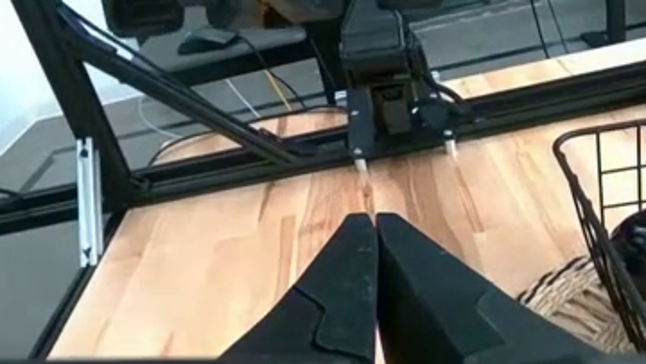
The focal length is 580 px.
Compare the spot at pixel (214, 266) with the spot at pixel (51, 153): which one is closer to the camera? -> Should be the spot at pixel (214, 266).
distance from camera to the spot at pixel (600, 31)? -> 2931 mm or so.
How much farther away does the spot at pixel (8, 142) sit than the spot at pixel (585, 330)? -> Around 2817 mm, I think.
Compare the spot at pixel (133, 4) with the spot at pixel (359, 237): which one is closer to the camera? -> The closer one is the spot at pixel (359, 237).
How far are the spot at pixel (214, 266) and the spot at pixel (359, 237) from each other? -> Close to 526 mm.
